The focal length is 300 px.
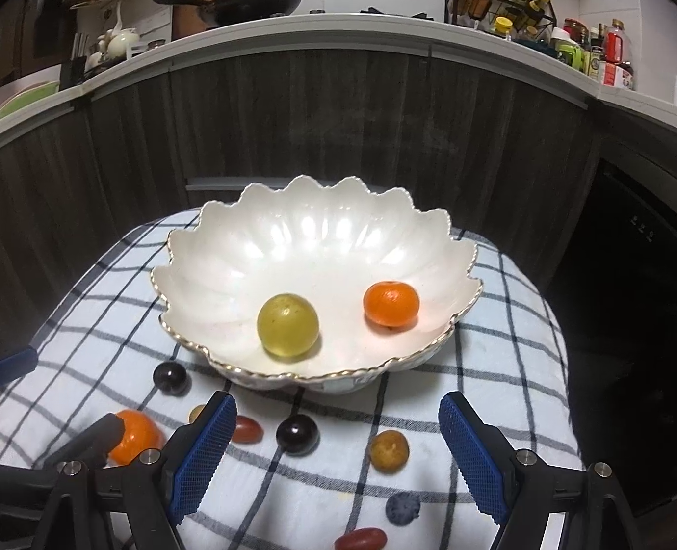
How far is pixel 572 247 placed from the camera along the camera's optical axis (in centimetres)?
54.3

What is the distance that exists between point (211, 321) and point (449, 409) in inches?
8.23

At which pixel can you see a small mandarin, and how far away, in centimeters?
(390, 303), 23.6 centimeters

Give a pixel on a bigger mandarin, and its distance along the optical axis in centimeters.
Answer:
[137, 436], 14.1 centimeters

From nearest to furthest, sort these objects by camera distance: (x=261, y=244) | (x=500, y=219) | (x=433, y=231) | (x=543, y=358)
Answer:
(x=543, y=358) → (x=433, y=231) → (x=261, y=244) → (x=500, y=219)

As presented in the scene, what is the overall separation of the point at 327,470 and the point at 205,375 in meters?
0.123

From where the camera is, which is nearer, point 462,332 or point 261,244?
point 462,332

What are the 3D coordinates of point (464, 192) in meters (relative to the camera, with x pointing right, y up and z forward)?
(0.276, 0.188, 0.611)

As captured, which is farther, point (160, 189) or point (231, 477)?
point (160, 189)

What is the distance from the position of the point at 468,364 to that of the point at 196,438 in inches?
8.66

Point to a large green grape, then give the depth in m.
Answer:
[288, 334], 0.209 m

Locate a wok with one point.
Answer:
(246, 4)

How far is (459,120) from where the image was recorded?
0.520 meters

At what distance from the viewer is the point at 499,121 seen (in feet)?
1.627

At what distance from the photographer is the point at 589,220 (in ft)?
1.570

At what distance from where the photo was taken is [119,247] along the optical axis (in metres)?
0.355

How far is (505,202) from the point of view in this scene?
0.597 m

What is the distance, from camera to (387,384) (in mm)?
218

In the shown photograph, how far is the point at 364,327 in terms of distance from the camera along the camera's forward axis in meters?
0.258

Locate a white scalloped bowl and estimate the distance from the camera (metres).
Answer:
[246,266], 0.319 metres

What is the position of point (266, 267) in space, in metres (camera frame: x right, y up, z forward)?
(-0.079, 0.009, 0.323)

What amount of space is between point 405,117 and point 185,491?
64.1 centimetres

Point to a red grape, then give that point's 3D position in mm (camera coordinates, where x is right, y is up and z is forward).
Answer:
(361,542), at (13, -143, 115)
